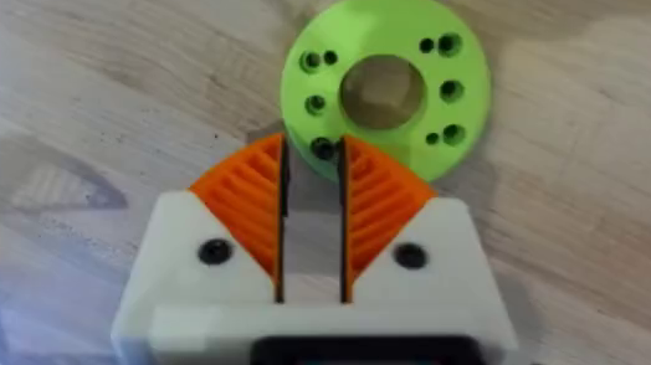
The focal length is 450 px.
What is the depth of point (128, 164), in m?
0.240
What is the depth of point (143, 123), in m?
0.234
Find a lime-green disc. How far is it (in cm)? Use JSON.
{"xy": [399, 24], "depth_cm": 19.0}
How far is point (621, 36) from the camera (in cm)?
20.0
